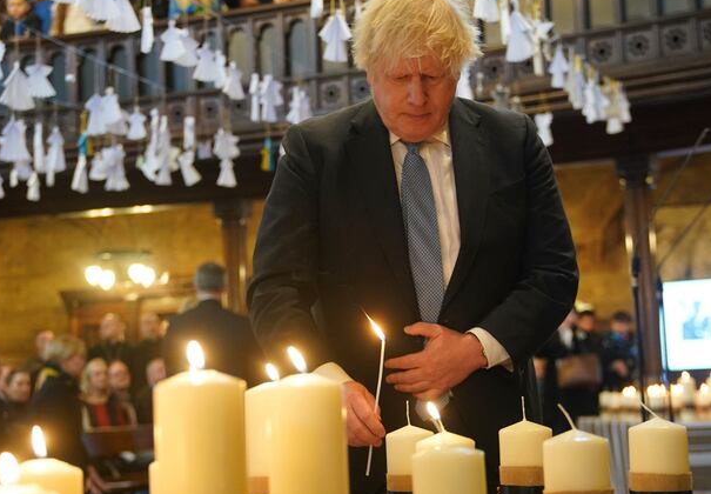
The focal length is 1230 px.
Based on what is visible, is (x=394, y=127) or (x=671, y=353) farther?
(x=671, y=353)

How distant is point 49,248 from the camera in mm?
18063

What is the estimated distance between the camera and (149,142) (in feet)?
39.9

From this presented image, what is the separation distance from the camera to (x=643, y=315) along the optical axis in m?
12.1

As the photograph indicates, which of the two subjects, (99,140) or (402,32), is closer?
(402,32)

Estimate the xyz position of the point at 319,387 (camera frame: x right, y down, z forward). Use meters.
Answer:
(-0.03, 0.13, 1.12)

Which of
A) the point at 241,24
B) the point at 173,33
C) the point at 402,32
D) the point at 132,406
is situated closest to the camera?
the point at 402,32

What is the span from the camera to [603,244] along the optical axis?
15.4 metres

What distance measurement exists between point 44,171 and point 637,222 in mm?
6142

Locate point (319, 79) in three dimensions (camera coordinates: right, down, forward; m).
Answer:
(-0.37, -1.70, 12.53)

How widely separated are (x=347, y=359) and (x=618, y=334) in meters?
8.86

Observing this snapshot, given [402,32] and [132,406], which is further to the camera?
[132,406]

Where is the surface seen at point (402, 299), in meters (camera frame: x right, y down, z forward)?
(0.09, 0.10, 2.42)

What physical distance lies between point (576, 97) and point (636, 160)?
8.35 feet

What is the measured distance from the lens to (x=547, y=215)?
250cm

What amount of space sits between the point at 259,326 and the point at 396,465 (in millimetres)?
510

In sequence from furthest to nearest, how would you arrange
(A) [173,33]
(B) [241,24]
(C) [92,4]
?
(B) [241,24], (A) [173,33], (C) [92,4]

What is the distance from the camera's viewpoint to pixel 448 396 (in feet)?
7.79

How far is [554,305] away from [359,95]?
33.2ft

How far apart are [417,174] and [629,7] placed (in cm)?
941

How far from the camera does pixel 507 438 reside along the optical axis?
1.78m

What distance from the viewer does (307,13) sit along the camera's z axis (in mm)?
12816

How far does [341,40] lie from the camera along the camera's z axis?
7.79 meters
